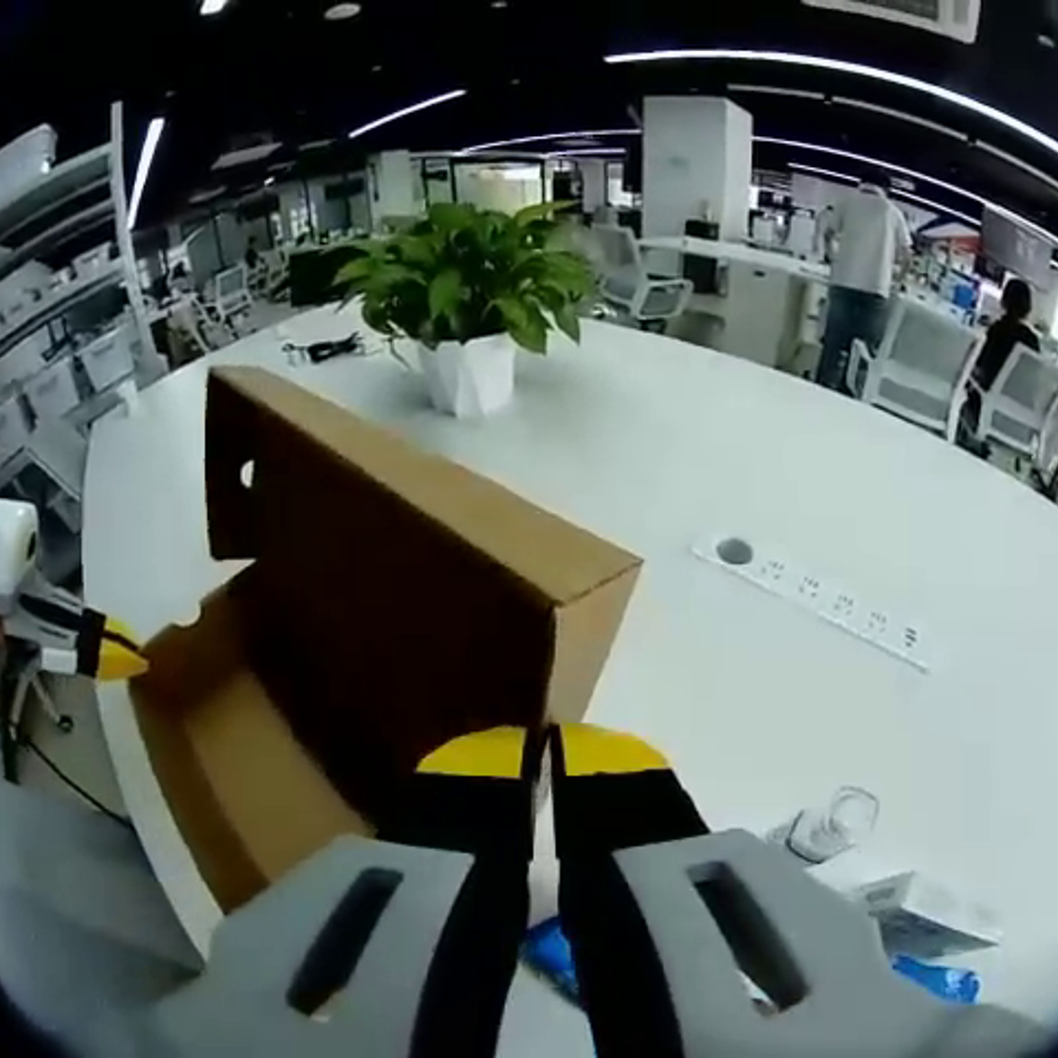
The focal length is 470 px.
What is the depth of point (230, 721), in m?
0.30
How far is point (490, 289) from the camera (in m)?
0.56
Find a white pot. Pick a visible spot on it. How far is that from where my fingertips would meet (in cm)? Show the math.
Where the fingertips would meet: at (580, 711), depth: about 12.8 cm
White pot: at (468, 375), depth: about 64.2 cm
Ahead = object depth - fingertip depth = 64.2 - 12.8 = 51.4 cm
Right of the fingertips: about -11.7 cm
Down from the fingertips: about -26.5 cm
Straight-line distance = sqrt(ahead^2 + right^2 + down^2) = sqrt(51.4^2 + (-11.7)^2 + (-26.5)^2) = 59.0 cm
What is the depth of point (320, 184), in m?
4.79
